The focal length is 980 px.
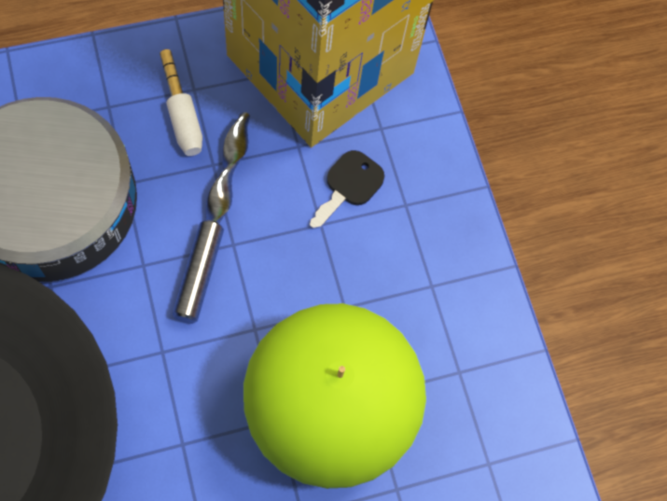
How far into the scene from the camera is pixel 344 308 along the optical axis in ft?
1.363

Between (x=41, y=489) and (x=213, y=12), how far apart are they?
0.856ft

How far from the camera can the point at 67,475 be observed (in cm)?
43.0

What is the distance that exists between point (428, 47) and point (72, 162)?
0.658ft

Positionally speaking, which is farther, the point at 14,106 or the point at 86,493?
the point at 14,106

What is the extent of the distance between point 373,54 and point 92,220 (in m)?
0.151

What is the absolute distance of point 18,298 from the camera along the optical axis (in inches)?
17.73

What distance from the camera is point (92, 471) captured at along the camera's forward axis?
424 millimetres

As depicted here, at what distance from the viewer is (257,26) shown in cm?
46.0

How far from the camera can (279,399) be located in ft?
1.291

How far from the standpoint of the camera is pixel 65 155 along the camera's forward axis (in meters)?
0.458

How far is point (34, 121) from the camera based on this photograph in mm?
463

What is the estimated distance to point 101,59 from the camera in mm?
517

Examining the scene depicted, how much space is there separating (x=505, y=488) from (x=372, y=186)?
0.525 ft

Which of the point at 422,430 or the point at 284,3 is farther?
the point at 422,430

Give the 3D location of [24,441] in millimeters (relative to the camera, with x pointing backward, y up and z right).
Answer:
(-442, -86, -138)

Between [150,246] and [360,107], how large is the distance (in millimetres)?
129

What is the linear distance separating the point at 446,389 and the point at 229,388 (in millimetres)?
102

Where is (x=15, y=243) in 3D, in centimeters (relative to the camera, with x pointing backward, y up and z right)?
(-44.2, 0.3, -14.2)

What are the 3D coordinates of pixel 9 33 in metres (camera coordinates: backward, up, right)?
(-1.398, 0.308, -0.459)
